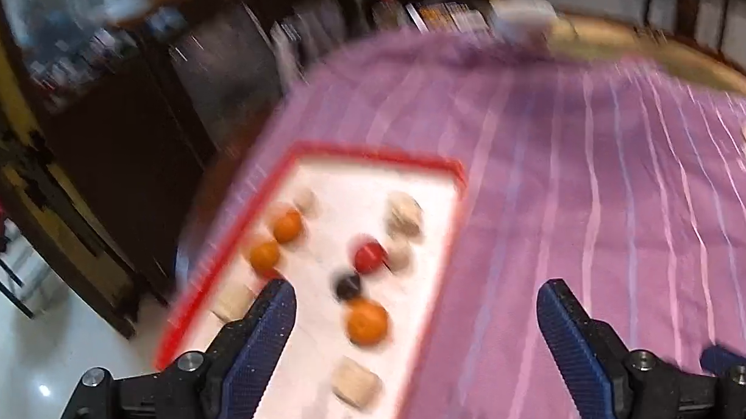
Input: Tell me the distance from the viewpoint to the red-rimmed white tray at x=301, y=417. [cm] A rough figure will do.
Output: 23
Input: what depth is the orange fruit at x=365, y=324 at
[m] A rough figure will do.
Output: 0.26
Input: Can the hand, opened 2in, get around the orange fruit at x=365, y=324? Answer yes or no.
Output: Yes.
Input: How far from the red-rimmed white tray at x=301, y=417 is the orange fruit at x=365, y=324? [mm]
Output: 89
